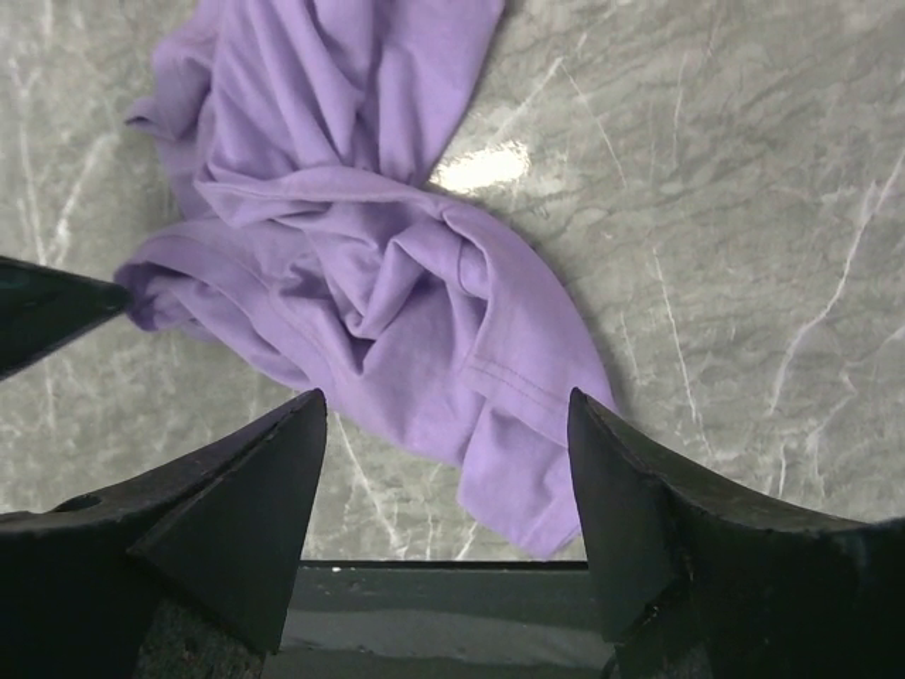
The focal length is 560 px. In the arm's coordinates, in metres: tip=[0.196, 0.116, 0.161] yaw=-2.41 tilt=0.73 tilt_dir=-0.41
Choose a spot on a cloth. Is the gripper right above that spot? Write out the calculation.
Cloth: pixel (300, 116)
Where the gripper would land: (544, 323)
Error right in the picture ≈ -0.123 m
Error up in the picture ≈ 0.097 m
Picture right, in the arm's axes = (cos(yaw), sin(yaw)) = (cos(-2.41), sin(-2.41)) = (-0.744, -0.668)
Picture up, in the arm's axes = (-sin(yaw), cos(yaw)) = (0.668, -0.744)
Move = error right × picture right + error up × picture up = -0.123 × (-0.744, -0.668) + 0.097 × (0.668, -0.744) = (0.156, 0.010) m
Target = tip + move = (0.196, 0.116) + (0.156, 0.010) = (0.352, 0.126) m
Length of the move = √(0.156² + 0.010²) = 0.156 m
Lined up (within 0.02 m)? 0.156 ≥ 0.02, so no
